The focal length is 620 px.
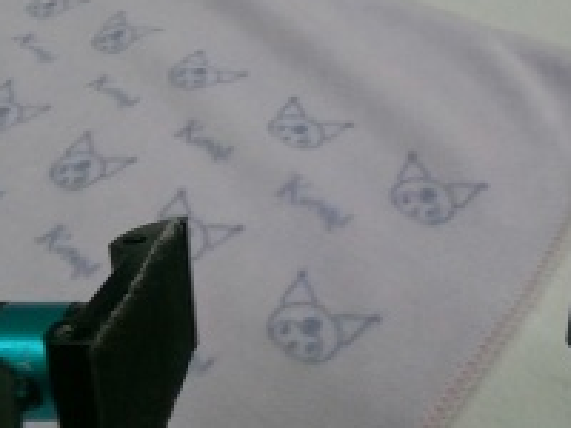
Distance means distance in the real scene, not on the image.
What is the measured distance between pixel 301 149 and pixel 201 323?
0.075 m

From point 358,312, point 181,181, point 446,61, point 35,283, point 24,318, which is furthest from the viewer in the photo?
point 446,61

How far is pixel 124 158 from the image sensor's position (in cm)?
22.8

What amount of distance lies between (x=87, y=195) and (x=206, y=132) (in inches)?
1.90

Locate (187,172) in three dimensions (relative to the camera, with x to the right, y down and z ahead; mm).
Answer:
(-34, -14, 220)

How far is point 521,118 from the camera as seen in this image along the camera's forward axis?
0.718ft

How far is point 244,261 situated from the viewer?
0.191m

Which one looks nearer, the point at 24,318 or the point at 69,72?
the point at 24,318

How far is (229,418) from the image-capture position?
0.158m

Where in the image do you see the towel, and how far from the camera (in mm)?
(1, 138), 245 mm

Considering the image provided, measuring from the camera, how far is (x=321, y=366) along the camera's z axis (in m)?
0.164

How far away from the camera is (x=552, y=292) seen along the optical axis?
0.170 m

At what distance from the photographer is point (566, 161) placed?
0.203 meters

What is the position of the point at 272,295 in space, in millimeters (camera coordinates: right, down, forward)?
(-4, 24, 181)

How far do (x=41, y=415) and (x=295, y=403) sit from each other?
0.300ft

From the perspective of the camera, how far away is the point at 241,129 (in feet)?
0.758

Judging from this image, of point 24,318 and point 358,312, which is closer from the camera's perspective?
point 24,318
